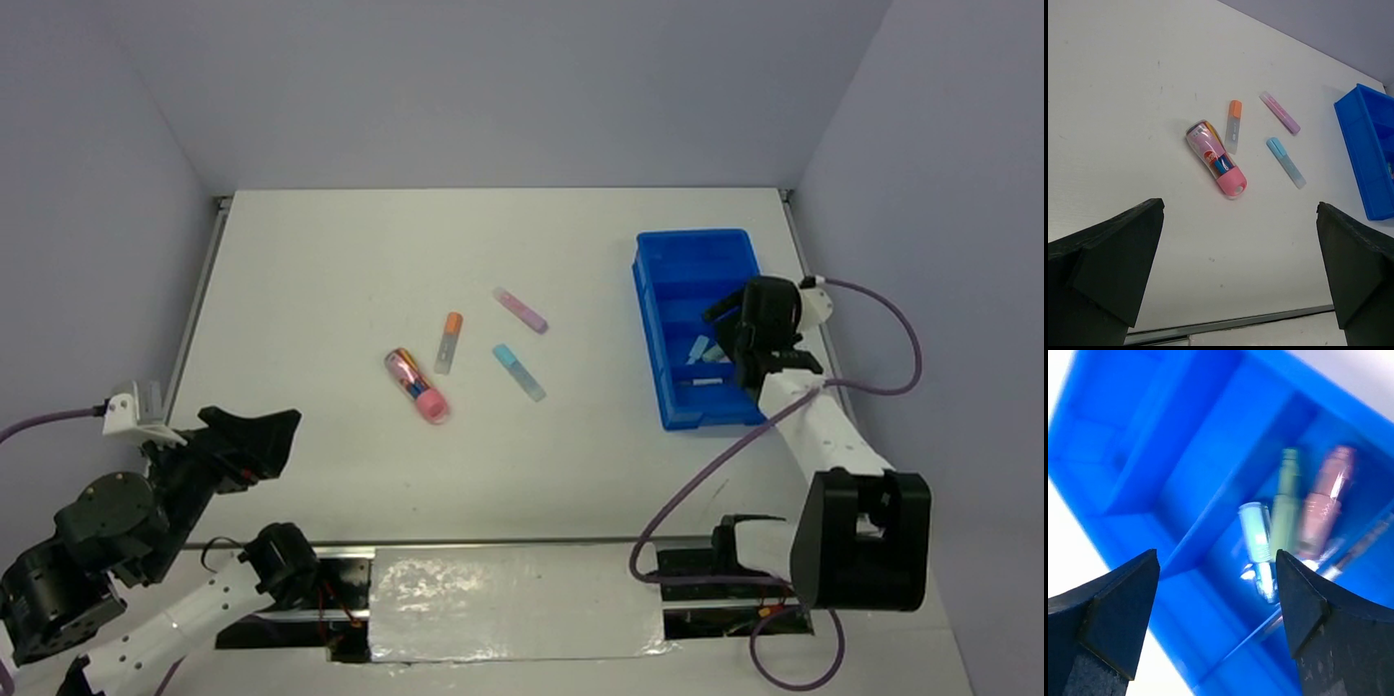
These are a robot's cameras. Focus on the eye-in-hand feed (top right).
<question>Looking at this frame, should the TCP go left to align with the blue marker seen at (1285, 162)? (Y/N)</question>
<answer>N</answer>
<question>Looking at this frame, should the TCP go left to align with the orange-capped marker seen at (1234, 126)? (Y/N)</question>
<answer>Y</answer>
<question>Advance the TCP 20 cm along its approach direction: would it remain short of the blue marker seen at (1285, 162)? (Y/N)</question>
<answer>Y</answer>
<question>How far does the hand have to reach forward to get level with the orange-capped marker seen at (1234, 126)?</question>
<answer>approximately 0.328 m</answer>
